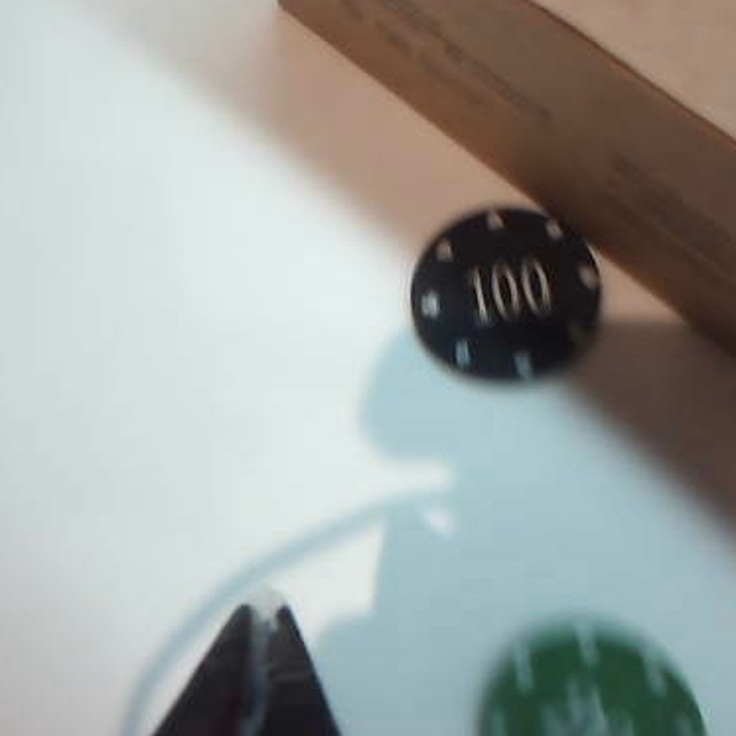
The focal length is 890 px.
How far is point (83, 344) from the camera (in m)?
0.201
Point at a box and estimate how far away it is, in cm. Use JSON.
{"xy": [679, 4], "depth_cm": 12.4}
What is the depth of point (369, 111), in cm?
20.4
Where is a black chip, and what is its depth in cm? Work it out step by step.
Position in the image: (504, 287)
Endpoints: (411, 293), (598, 293)
Size in the image = 598 - 411 = 187 px
True size ≈ 3.8 cm
Depth = focal length × true size / size in the image = 890 × 3.8 / 187 = 18.1 cm
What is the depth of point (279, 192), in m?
0.203
